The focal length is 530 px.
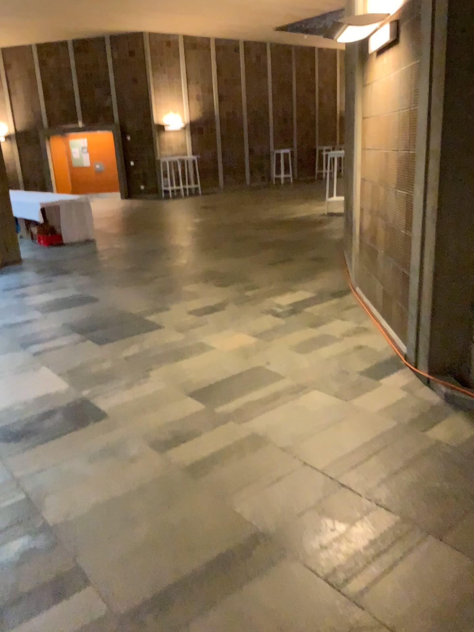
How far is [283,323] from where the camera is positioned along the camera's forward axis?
4.27 meters

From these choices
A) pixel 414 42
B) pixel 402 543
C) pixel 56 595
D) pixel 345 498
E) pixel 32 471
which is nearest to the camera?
pixel 56 595

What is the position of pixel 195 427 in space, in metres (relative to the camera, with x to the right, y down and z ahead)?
(-0.22, 0.62, 2.80)

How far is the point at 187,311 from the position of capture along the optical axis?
15.3 feet

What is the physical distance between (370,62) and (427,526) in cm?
338

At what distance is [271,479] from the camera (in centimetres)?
234

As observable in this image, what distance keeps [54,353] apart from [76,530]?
2.07 m

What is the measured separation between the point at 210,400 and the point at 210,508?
0.96 meters

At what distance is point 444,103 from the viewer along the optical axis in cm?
273

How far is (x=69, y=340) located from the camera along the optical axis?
4.17 metres

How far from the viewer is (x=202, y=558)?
191 cm

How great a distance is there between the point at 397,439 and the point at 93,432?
156 centimetres

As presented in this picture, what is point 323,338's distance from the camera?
12.9ft

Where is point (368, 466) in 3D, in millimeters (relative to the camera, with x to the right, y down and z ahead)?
(596, 712, 2391)

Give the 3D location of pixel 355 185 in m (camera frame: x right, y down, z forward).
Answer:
(1.07, -1.11, 4.73)

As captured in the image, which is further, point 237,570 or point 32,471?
point 32,471

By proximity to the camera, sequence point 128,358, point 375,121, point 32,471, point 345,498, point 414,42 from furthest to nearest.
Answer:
1. point 375,121
2. point 128,358
3. point 414,42
4. point 32,471
5. point 345,498

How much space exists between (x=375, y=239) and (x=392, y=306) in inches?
26.7

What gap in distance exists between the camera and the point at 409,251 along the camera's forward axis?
10.6 feet

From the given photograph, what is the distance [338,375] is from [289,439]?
0.82 meters

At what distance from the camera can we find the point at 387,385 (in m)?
3.16

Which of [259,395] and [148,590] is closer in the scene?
[148,590]
